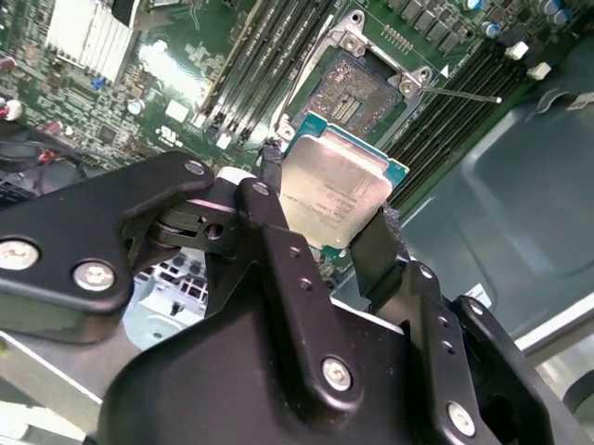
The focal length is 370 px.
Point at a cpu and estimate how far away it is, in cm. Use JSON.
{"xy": [351, 171], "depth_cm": 13.8}
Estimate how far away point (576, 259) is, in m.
0.16
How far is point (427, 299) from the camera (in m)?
0.10
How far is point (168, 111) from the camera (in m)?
0.26
